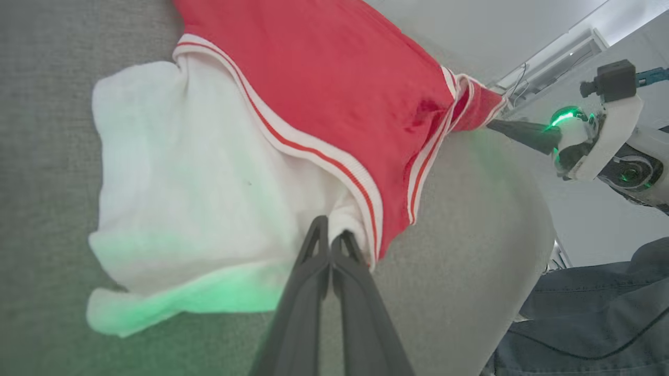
Operator: Give the depth of the surface at (487, 184) relative to the camera. Tell me briefly.
Robot: About 33.6 cm from the camera.
Operator: Compare the depth of the surface at (68, 78) and the surface at (452, 154). Which is farther? Tell me briefly.
Robot: The surface at (452, 154), by depth.
Operator: From this vantage point, how far off is the surface at (277, 118)? Tell me briefly.
Robot: It's roughly 14.3 cm from the lens.
